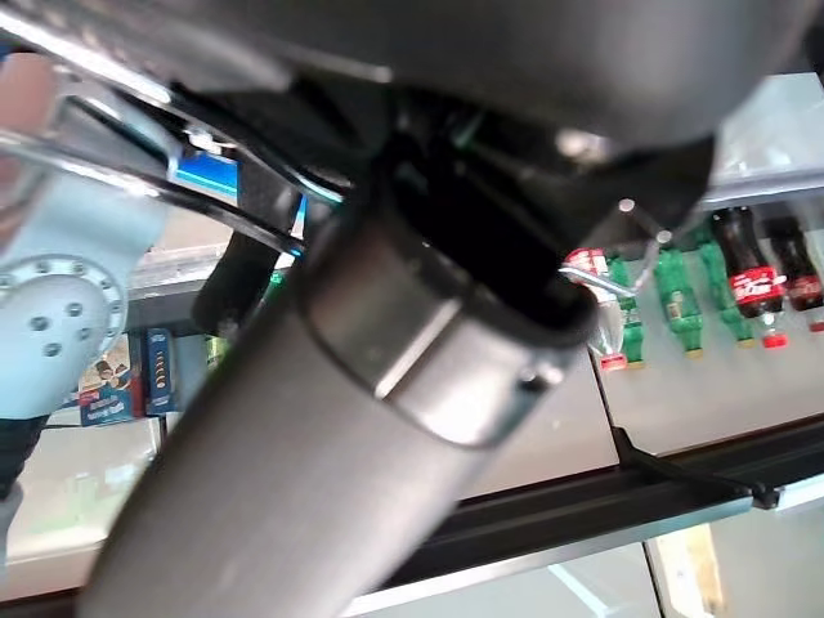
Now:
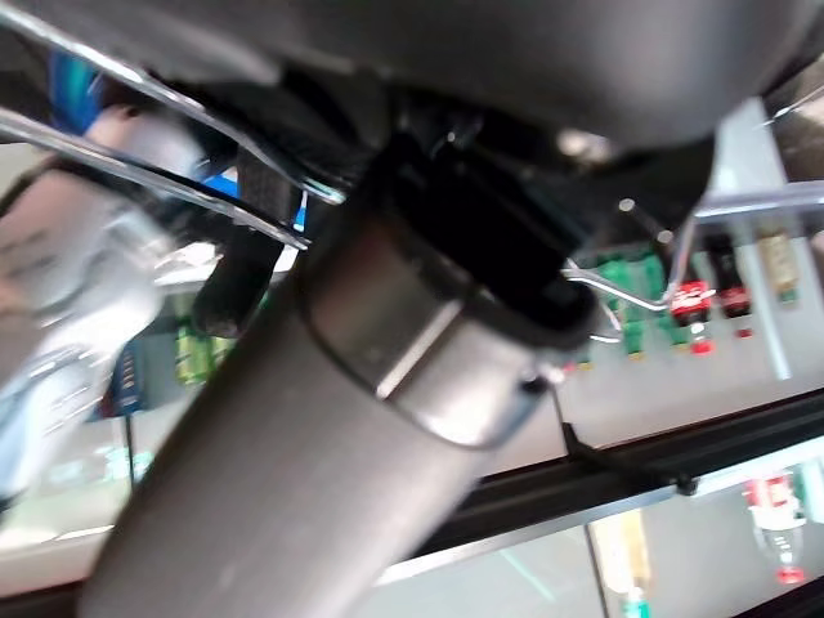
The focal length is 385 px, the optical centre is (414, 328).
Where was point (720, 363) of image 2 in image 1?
[793, 361]
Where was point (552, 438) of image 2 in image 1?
[603, 444]
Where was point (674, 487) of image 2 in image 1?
[749, 499]
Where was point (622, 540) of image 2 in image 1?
[689, 558]
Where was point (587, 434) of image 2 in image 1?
[643, 440]
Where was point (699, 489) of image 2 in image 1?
[782, 502]
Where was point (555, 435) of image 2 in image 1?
[606, 441]
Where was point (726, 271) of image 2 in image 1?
[794, 258]
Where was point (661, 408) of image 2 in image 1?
[726, 412]
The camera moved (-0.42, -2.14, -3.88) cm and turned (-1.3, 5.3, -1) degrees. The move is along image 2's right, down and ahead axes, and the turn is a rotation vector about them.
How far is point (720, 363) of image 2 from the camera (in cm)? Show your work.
In image 1: (793, 361)
Lens distortion: small
Without the rotation = (793, 361) rotated by (1.3, -5.3, 1) degrees = (728, 356)
Shift in x = 728 - 720 = 8 px, too small to triangulate
Estimated depth ~ 91.9 cm
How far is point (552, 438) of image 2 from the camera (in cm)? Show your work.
In image 1: (603, 444)
Lens distortion: small
Without the rotation = (603, 444) rotated by (1.3, -5.3, 1) degrees = (558, 433)
Shift in x = 558 - 552 = 6 px, too small to triangulate
Estimated depth ~ 82.5 cm
